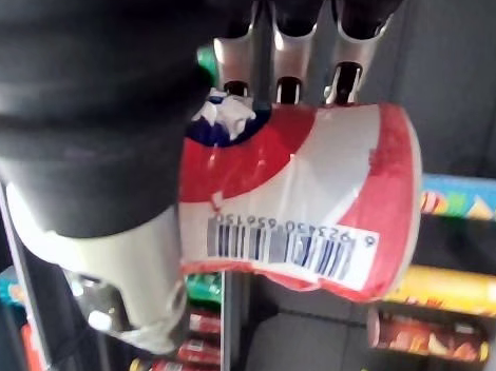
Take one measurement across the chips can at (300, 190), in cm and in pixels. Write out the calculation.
Physical size ≈ 5.8 cm
Edge pixels: (300, 105), (300, 291)
Size in the image = 291 - 105 = 186 px
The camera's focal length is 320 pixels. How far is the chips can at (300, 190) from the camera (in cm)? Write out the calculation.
Distance from the camera = focal length * physical size / size in the image = 320 * 5.8 / 186 = 10.0 cm
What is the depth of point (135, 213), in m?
0.068
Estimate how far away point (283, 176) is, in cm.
9.3
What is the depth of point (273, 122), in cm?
9.9
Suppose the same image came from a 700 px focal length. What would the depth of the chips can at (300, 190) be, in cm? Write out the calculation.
Distance from the camera = focal length * physical size / size in the image = 700 * 5.8 / 186 = 21.8 cm
